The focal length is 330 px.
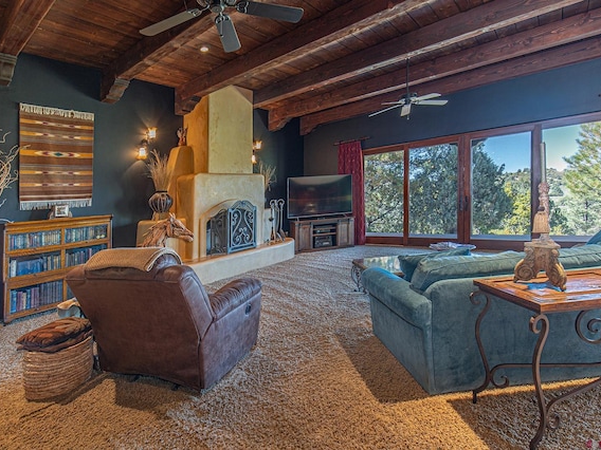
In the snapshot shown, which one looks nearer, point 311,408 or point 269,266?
point 311,408

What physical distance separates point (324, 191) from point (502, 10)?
4.60 m

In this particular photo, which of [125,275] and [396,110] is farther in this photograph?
[396,110]

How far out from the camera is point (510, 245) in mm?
6114

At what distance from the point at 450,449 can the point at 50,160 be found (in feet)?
16.5

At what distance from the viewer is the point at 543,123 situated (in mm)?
5674

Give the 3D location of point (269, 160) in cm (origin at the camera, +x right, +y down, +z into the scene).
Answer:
(-72, -149, 759)

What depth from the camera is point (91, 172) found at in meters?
4.54

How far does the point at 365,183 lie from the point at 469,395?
637 centimetres

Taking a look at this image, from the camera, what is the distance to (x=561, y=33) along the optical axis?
13.6ft

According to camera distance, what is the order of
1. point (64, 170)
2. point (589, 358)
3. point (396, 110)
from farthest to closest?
point (396, 110) > point (64, 170) > point (589, 358)

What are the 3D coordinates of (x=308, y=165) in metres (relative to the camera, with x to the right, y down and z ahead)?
(0.20, -1.54, 8.61)

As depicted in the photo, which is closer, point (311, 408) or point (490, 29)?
point (311, 408)

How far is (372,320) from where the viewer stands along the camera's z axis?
113 inches

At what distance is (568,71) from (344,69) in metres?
3.67

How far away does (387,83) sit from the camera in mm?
5560

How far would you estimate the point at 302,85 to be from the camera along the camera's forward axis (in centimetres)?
539

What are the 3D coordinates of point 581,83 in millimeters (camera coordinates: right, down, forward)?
(4370, -2198, 5252)

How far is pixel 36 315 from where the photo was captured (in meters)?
3.55

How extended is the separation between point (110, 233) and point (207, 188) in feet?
4.82

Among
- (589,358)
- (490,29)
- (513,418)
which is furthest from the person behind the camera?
(490,29)

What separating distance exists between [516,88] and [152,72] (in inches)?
237

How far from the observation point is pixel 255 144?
7.07 metres
